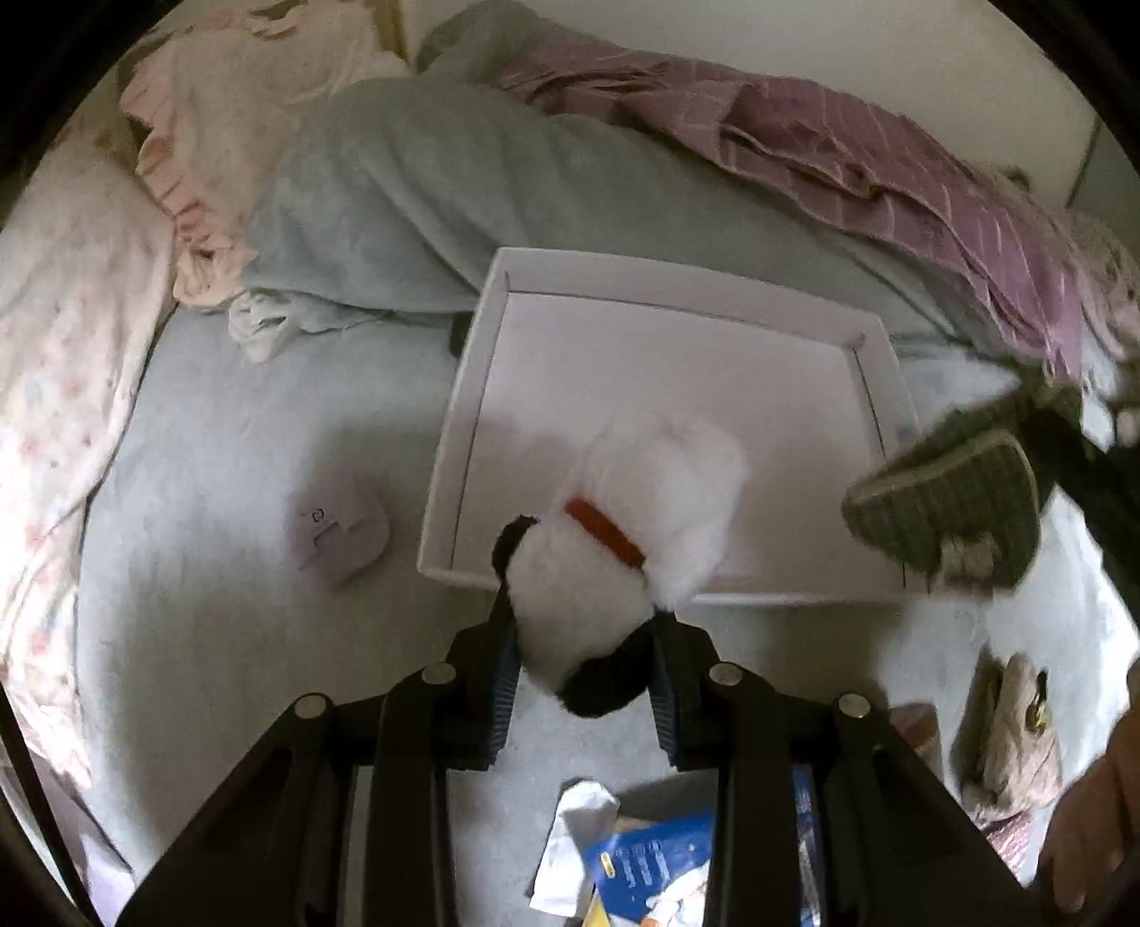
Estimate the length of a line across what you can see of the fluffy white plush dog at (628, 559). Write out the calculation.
Real size ~ 4.4 cm
Endpoints: (548, 511), (690, 596)
Size in pixels = sqrt((690 - 548)**2 + (596 - 511)**2) = 165 px
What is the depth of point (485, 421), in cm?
23.3
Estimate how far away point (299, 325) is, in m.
0.279
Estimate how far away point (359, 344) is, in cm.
28.3
